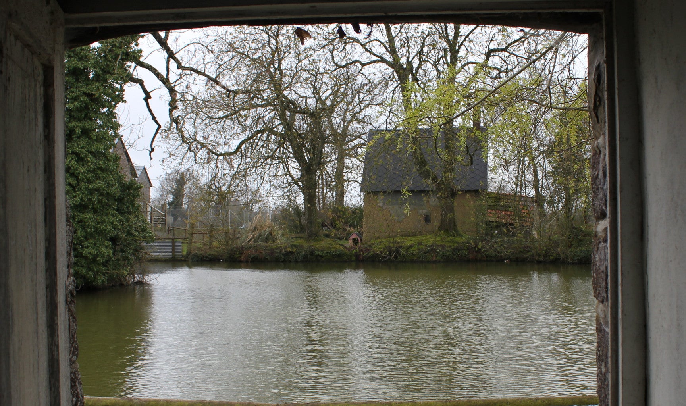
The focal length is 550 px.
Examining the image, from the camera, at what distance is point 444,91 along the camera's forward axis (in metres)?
6.63

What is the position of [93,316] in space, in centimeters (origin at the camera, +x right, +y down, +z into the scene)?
(-367, 167, 806)

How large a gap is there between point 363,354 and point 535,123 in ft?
9.56

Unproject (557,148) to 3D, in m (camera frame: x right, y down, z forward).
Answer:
(2.72, -0.69, 6.95)

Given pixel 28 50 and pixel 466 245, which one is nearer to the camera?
pixel 28 50

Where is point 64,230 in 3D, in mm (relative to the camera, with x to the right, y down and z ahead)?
(-1012, 101, 1992)

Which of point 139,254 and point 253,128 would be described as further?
point 253,128

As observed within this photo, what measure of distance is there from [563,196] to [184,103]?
10.1m

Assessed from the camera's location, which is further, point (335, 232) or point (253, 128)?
point (335, 232)

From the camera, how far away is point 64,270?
1.96 meters

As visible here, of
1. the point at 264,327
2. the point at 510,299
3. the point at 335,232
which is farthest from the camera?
the point at 335,232

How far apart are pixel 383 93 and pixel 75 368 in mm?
13598

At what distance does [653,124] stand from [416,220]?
59.9 ft

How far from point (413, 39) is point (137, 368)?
12143 mm

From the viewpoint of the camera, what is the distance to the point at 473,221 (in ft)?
56.7

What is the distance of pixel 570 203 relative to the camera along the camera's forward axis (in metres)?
14.8

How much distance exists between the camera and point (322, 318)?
764 centimetres

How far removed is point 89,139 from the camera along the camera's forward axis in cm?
1027

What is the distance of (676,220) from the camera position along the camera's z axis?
1474 millimetres

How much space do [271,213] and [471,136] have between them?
12.6m

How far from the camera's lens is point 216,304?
9.03 metres

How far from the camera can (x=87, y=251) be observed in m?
10.3

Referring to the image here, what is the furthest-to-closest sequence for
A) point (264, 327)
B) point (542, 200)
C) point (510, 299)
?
point (542, 200), point (510, 299), point (264, 327)
